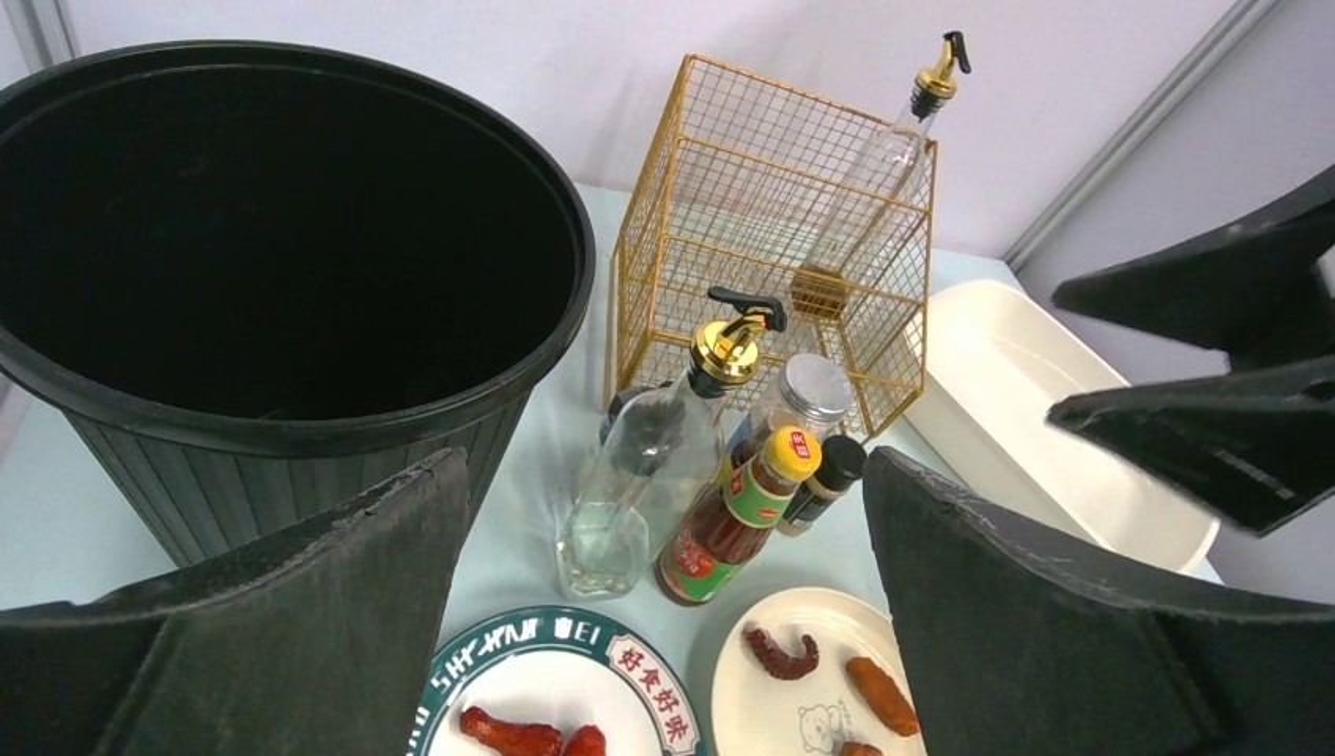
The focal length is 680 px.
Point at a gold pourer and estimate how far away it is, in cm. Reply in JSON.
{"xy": [724, 350], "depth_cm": 32.2}
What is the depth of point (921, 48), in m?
0.758
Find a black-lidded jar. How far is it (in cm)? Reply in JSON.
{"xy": [836, 476], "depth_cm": 52.7}
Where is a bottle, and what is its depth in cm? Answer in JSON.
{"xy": [734, 515], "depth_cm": 43.3}
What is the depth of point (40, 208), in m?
0.272
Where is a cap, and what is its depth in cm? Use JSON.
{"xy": [791, 448], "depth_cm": 39.5}
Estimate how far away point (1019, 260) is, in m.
1.062
